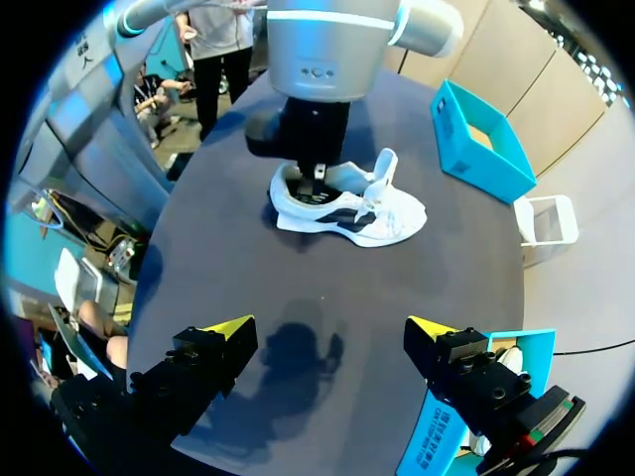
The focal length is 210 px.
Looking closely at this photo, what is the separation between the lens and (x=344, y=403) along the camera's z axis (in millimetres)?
292

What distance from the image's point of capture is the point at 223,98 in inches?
61.27

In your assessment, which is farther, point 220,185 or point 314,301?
point 220,185

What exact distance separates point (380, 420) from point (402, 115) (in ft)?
2.64

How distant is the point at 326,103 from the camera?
0.15 meters

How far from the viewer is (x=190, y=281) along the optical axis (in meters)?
0.33

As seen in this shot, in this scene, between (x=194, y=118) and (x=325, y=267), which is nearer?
(x=325, y=267)

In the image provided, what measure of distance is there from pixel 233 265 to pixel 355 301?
0.23 m

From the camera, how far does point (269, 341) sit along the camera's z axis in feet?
1.04

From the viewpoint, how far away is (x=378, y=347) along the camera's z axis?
33.3cm

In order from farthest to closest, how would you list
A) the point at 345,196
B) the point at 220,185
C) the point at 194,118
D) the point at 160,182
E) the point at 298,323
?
the point at 194,118
the point at 160,182
the point at 220,185
the point at 298,323
the point at 345,196

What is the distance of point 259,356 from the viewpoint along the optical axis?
0.30 m

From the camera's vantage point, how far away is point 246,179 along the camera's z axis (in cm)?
40.9

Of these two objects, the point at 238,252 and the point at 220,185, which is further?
the point at 220,185

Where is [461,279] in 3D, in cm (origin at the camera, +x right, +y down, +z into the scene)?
(28.7, 7.8, 39.4)

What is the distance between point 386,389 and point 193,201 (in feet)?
1.78

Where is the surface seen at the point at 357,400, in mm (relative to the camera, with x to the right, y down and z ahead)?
(46, 280, 296)

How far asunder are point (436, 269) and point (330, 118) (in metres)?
0.35

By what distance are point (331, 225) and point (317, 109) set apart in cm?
22.7

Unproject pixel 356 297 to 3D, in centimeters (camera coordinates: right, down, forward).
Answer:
(4.4, 9.4, 35.9)

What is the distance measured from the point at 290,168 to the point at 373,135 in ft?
1.02

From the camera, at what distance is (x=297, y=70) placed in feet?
0.38

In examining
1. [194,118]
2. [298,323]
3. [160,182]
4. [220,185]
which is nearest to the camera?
[298,323]
